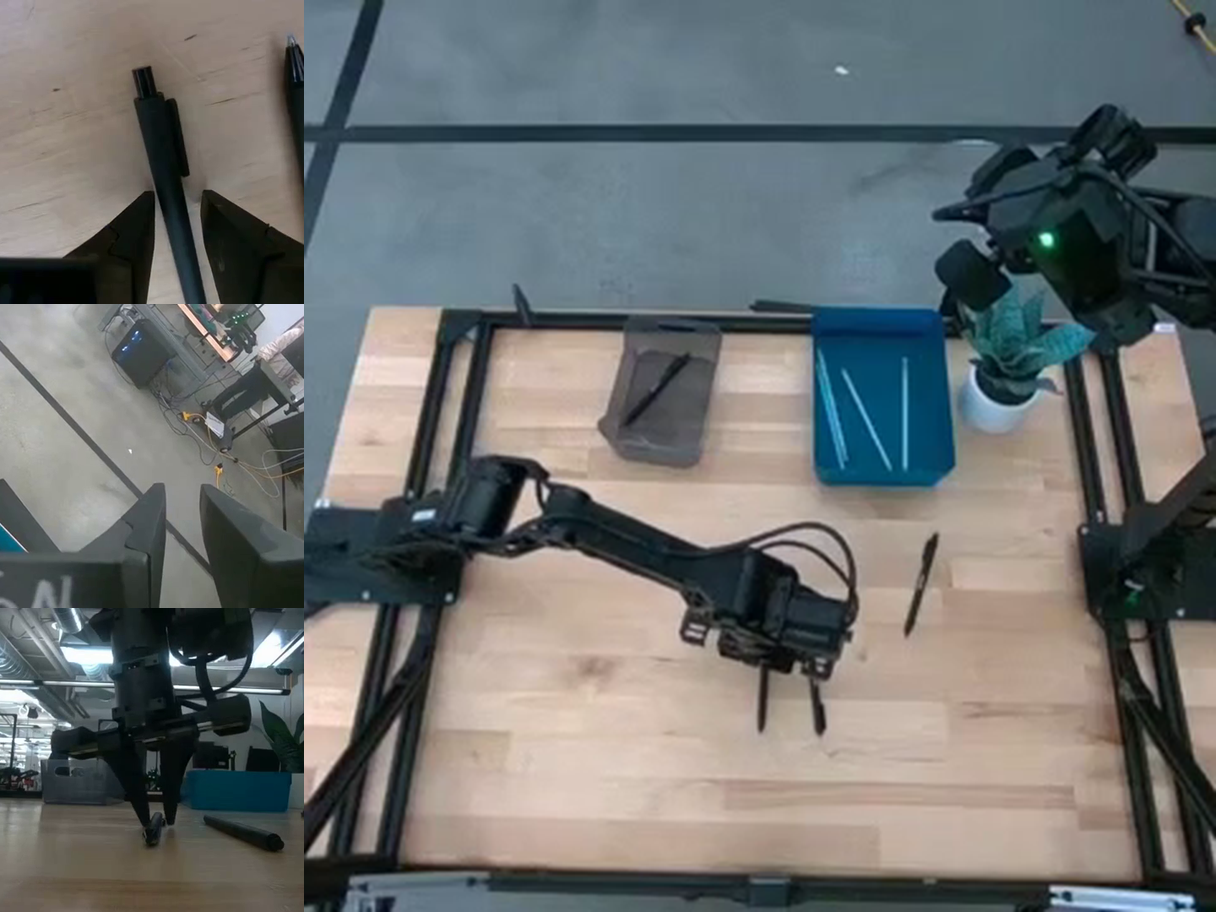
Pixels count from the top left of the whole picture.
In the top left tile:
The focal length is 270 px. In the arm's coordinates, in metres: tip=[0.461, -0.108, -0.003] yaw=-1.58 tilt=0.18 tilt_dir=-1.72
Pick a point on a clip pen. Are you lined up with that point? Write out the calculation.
Clip pen: at (164, 194)
Spot straight below the gripper: (171, 202)
Offset right in the picture ≈ -0.005 m
Offset up in the picture ≈ 0.008 m
Picture right, in the arm's axes = (cos(yaw), sin(yaw)) = (cos(-1.58), sin(-1.58)) = (-0.009, -1.000)
Picture up, in the arm's axes = (-sin(yaw), cos(yaw)) = (1.000, -0.009)
Move = offset right × picture right + offset up × picture up = -0.005 × (-0.009, -1.000) + 0.008 × (1.000, -0.009) = (0.008, 0.005) m
Goal = tip + move = (0.461, -0.108) + (0.008, 0.005) = (0.469, -0.103) m
Distance to move = √(0.008² + 0.005²) = 0.009 m
Lined up (within 0.02 m)? 0.009 < 0.02, so yes
